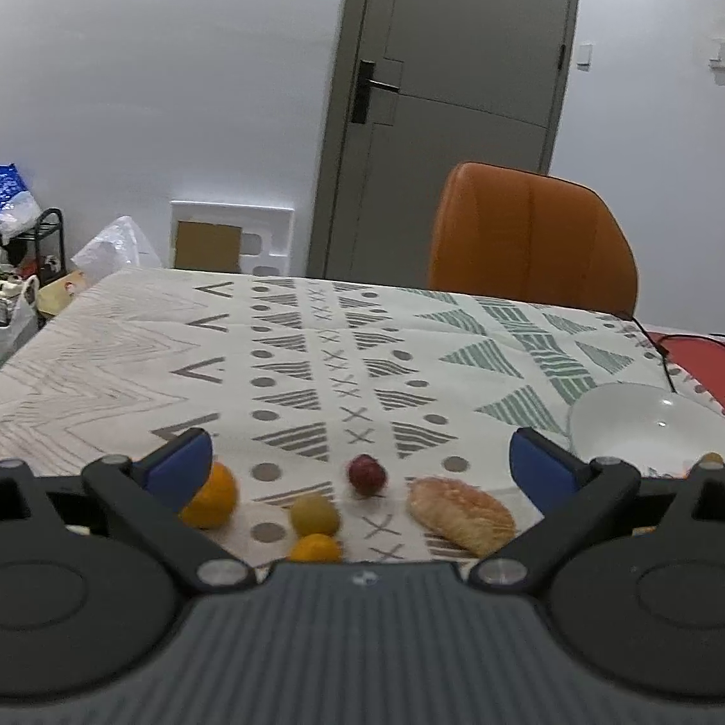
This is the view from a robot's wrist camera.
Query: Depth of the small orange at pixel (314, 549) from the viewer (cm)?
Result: 20.6 centimeters
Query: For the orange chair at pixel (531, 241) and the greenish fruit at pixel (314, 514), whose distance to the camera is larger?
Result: the orange chair
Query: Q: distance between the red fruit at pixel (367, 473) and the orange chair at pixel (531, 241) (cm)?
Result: 72.2 centimeters
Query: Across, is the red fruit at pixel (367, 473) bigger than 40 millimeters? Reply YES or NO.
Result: NO
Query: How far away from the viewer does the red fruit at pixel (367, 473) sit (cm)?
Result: 26.4 centimeters
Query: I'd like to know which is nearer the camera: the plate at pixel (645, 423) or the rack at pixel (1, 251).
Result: the plate
